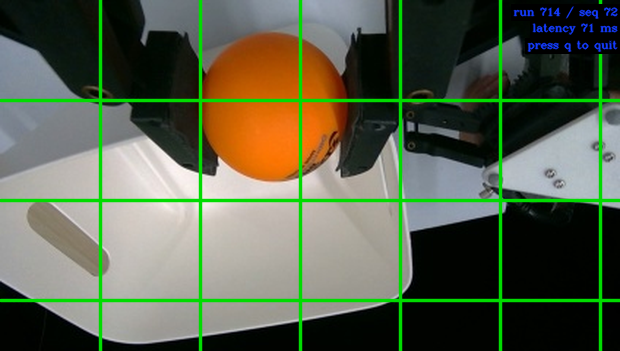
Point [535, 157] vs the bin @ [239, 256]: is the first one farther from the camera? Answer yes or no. no
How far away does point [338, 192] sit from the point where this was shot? 33.1 cm
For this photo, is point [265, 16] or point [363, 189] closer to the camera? point [265, 16]
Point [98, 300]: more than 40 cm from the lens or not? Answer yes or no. no
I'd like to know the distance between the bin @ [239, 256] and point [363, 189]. 13.9 cm
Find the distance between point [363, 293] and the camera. 24.7 cm
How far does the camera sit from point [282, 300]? 26.8 cm
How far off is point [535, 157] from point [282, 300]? 20.9 cm
